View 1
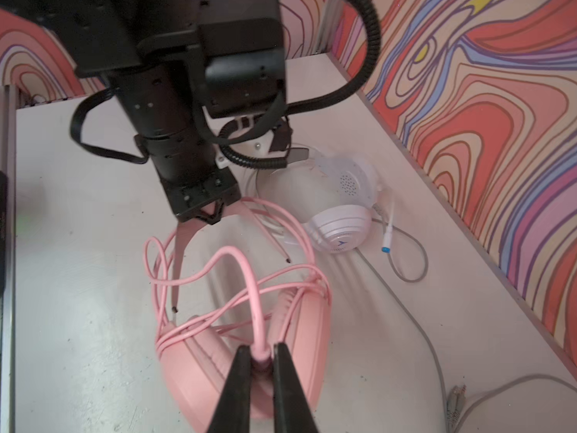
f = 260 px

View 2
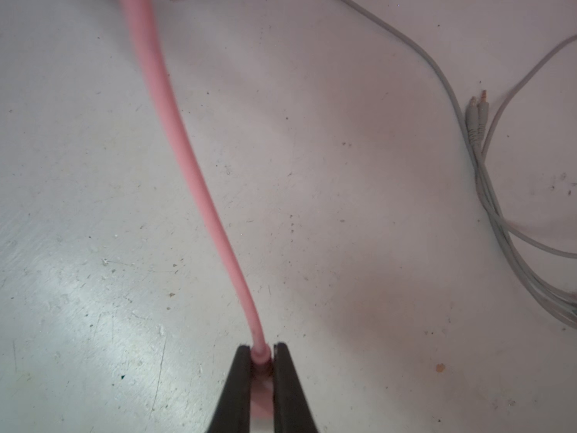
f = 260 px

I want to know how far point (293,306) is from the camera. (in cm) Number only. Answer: 20.7
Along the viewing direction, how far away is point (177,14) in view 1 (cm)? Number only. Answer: 14.6
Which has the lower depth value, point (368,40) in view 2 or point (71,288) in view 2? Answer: point (71,288) in view 2
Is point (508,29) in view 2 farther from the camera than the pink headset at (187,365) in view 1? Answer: Yep.
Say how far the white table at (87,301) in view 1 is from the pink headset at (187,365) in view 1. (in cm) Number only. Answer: 25.4
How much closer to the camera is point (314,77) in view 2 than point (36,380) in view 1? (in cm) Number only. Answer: 5.6
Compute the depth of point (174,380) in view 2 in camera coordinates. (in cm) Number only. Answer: 18.6
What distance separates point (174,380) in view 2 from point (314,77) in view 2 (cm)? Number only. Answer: 25.7
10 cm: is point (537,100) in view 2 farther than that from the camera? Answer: Yep.
